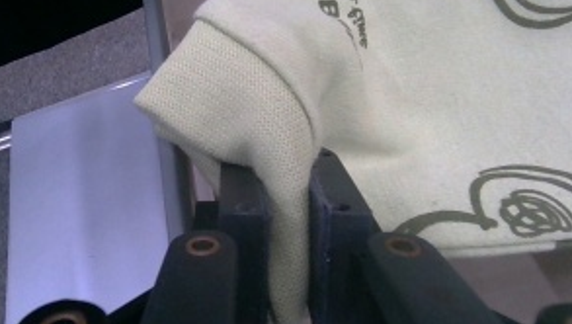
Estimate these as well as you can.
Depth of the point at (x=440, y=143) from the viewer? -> Looks like 14 centimeters.
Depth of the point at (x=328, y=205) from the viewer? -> Looks like 8 centimeters.
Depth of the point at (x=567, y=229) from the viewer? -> Looks like 12 centimeters.
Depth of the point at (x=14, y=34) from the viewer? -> Looks like 92 centimeters.
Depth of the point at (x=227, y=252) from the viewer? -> Looks like 7 centimeters.
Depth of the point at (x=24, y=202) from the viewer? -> Looks like 21 centimeters.
